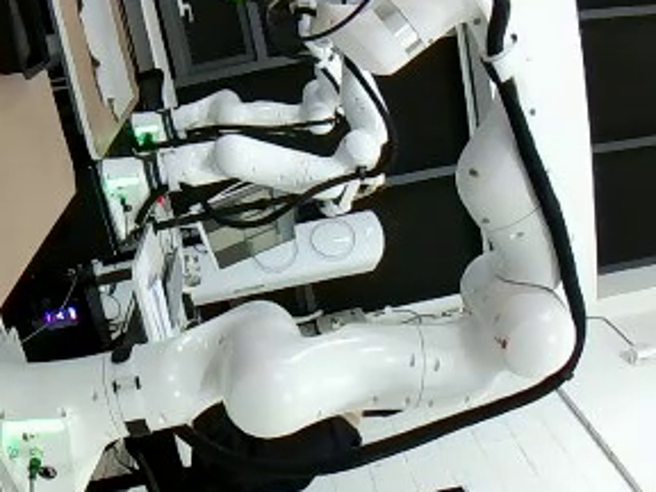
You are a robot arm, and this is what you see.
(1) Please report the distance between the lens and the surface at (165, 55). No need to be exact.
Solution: 4.3 metres
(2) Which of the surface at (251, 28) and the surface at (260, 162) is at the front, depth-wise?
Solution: the surface at (260, 162)
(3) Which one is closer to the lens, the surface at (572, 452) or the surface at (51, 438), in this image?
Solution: the surface at (51, 438)
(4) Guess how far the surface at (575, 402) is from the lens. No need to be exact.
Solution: 4.5 metres
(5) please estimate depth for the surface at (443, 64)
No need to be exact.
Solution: 5.0 metres
